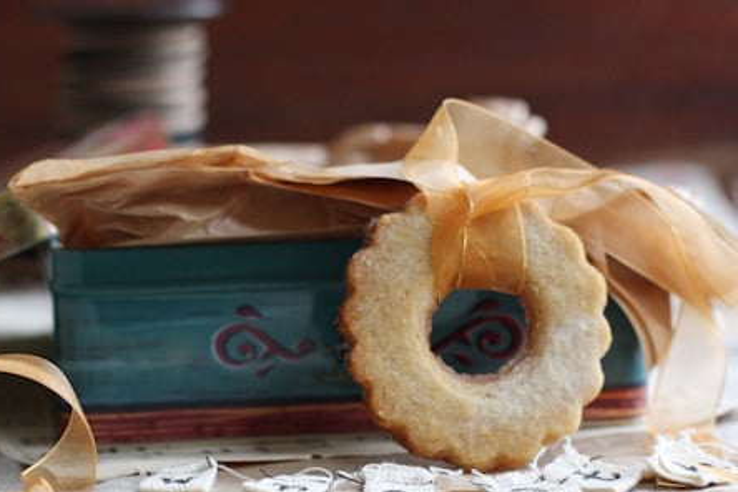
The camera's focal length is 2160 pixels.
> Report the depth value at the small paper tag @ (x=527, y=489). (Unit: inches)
22.0 in.
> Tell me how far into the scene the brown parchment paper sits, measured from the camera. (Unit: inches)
23.6 in.
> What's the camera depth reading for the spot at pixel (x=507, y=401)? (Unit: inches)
22.6 in.
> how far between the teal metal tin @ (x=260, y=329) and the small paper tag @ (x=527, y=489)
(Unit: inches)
3.8 in.
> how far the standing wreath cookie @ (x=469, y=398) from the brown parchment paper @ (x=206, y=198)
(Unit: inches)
3.7 in.
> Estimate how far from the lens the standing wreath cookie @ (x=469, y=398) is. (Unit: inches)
22.5 in.
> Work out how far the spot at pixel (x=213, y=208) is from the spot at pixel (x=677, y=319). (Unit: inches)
5.3 in.
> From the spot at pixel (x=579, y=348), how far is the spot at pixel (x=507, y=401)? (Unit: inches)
1.0 in.
